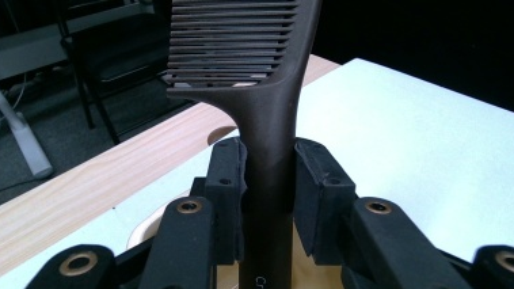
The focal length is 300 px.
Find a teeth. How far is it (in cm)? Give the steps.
Pixel: (229, 33)
Edge pixels: (171, 43), (286, 43)
Size in pixels = 286 − 171 = 115 px
True size ≈ 4.0 cm
Depth = focal length × true size ÷ size in pixels = 300 × 4.0 ÷ 115 = 10.4 cm
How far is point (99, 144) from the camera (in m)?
1.291
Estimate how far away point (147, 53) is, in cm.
95.3
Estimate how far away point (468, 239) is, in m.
0.229
